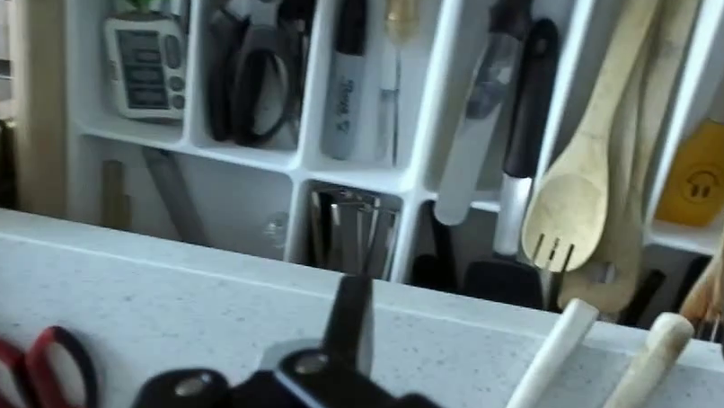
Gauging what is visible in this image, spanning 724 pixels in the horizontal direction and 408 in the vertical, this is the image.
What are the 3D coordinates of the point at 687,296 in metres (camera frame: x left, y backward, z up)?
(-0.263, -0.507, -0.074)

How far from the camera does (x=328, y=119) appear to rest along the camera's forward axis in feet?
1.81

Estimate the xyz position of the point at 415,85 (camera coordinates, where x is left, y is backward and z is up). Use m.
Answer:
(-0.044, -0.534, 0.095)

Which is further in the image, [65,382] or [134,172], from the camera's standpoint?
[134,172]

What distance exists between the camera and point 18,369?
51.0 cm

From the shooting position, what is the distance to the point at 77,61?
0.55 metres

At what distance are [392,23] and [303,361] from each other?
1.417 ft

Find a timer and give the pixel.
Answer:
(146, 66)

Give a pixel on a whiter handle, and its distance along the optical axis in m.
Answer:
(543,376), 0.418 m

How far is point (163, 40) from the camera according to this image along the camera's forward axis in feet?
1.79

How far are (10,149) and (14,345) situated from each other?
0.511 feet

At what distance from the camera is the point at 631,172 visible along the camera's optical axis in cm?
48.6

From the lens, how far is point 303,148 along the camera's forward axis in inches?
21.33

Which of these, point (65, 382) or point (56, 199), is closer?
point (65, 382)

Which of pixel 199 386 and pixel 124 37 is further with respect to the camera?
pixel 124 37

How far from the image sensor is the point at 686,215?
524 mm

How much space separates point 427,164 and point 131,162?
0.865 feet

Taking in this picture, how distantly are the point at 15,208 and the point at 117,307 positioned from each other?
14.9 centimetres

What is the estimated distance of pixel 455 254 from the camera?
0.56 metres
